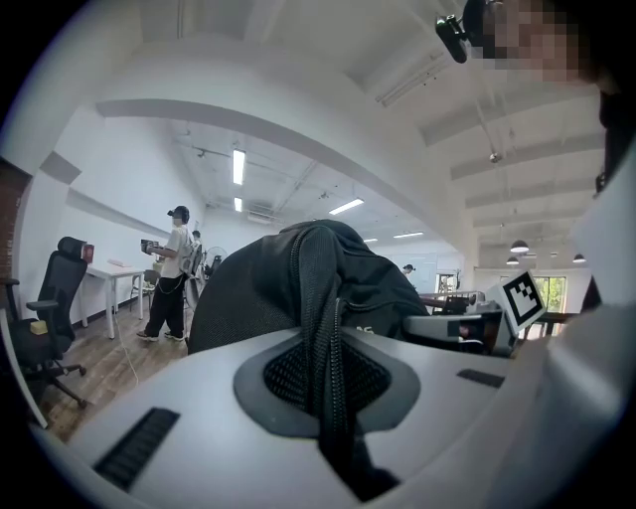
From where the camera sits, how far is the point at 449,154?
7.433 ft

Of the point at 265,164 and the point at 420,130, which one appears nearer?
the point at 420,130

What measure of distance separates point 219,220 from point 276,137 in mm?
6005

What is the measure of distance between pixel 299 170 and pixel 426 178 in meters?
2.792

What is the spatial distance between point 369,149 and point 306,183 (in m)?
3.251

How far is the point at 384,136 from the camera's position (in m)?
1.527

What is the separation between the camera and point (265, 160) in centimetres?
303.8

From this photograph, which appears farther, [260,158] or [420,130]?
[260,158]

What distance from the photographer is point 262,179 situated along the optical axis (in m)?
3.929

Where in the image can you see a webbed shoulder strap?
[318,289]

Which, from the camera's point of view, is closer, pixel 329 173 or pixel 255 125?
pixel 255 125

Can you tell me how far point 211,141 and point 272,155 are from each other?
1326 millimetres

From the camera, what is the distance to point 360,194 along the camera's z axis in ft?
15.312

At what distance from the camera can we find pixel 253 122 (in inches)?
33.43

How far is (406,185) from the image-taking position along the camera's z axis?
5.514 ft

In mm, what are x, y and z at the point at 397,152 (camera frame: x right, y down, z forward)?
(997, -1332, 1659)

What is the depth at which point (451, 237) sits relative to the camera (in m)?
2.665

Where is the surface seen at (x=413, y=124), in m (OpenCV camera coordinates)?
(1.604, -2.261, 1.921)
